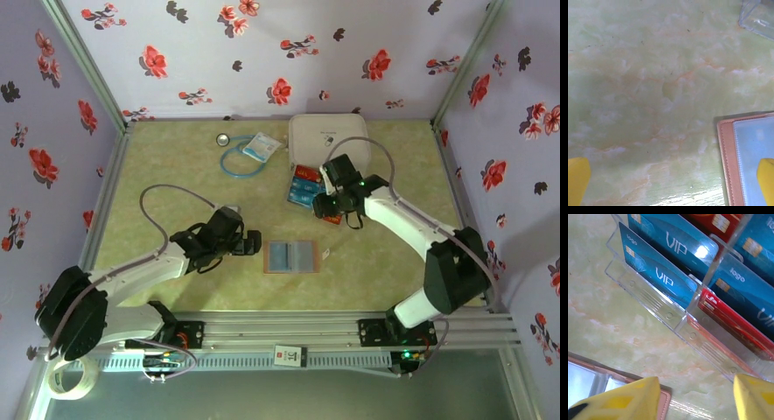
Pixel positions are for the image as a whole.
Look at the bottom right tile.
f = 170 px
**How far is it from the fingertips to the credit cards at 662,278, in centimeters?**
10.3

